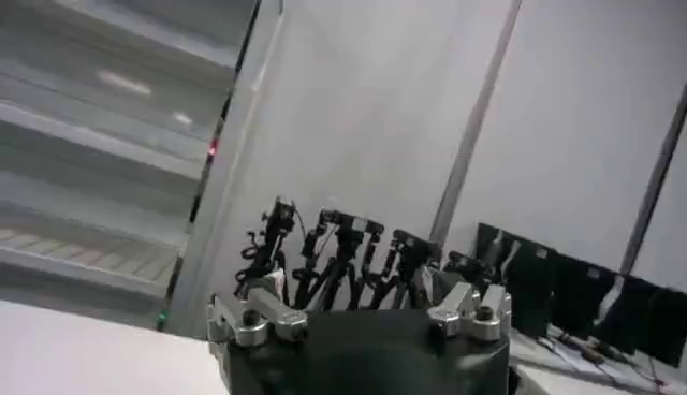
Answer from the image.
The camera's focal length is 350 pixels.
> What distance separates the point at 99,247 from the camera? (in meters)
1.16
> How far away does the point at 389,214 sit from the point where this was shot? (in meters)
1.78
> What is the true 3D distance from the point at 154,88 to the point at 288,154? (in meters)
0.57
